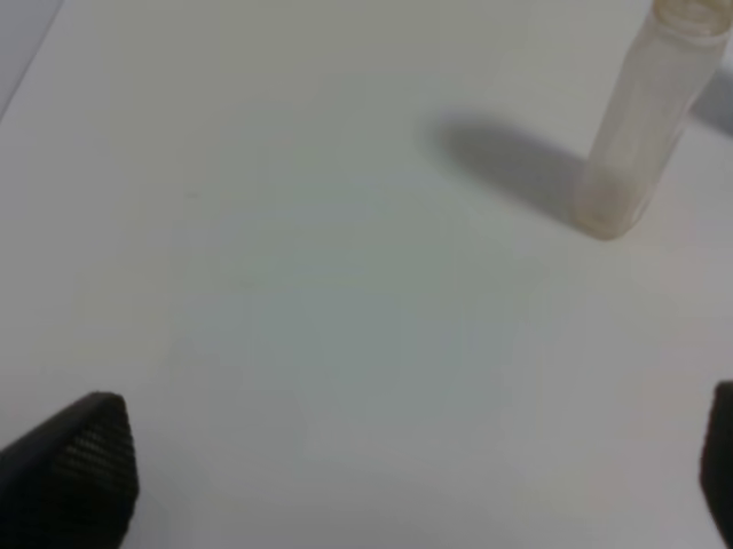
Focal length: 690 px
What's the as-the-crow-flies distance from the spot at (541,111) to the spot at (609,154)? [cm] A rough figure will do. Say it as you would aloud.
Eleven centimetres.
Can you tell how far the spot at (439,101) is from the camera? [cm] A rough figure will do. Say it as you would aloud.
Forty-eight centimetres.
ok so the spot at (277,488) and the spot at (719,255), which one is further away from the camera in this shot
The spot at (719,255).
Quick one: depth of the spot at (609,154)? [cm] A rough figure will do. Say it as you would aloud.
Thirty-seven centimetres.
